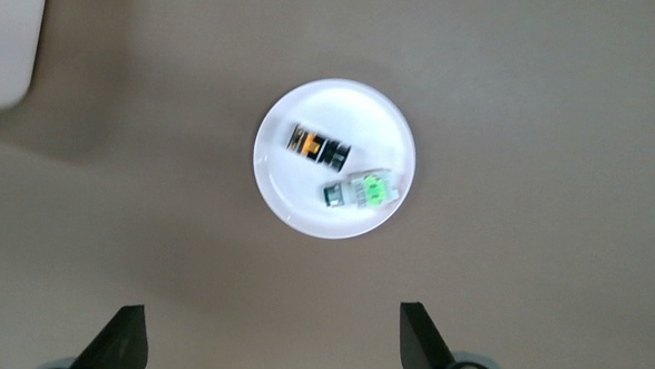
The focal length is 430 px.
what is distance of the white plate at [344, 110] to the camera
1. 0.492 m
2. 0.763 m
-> 1. 0.492 m
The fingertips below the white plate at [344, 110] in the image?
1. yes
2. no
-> 1. yes
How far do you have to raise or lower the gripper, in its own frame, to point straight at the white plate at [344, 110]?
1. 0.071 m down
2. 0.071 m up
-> 2. 0.071 m up
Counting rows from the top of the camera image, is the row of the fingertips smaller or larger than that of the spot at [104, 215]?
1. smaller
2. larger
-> 2. larger
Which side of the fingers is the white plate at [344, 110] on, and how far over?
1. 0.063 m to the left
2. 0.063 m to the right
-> 2. 0.063 m to the right
